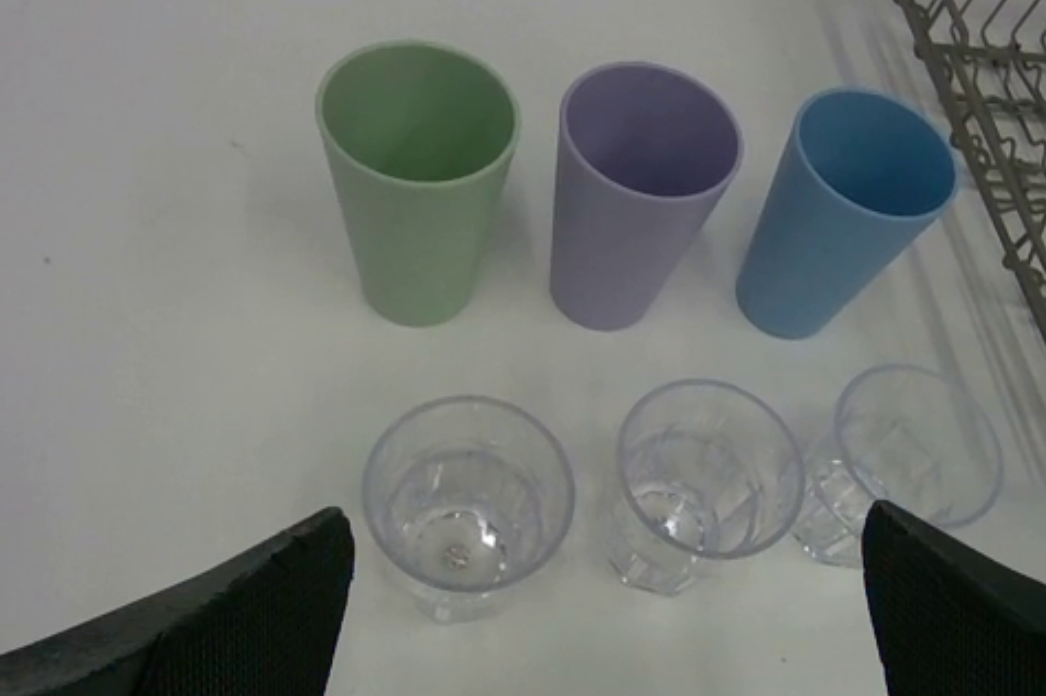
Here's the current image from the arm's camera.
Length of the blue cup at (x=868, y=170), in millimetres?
134 millimeters
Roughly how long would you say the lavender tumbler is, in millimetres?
134 millimeters
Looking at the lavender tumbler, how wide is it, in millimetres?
77 millimeters
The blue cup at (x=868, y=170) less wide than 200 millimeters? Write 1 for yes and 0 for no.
1
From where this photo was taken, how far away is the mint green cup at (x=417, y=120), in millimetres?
422 millimeters
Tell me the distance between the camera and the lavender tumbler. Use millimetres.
448 millimeters
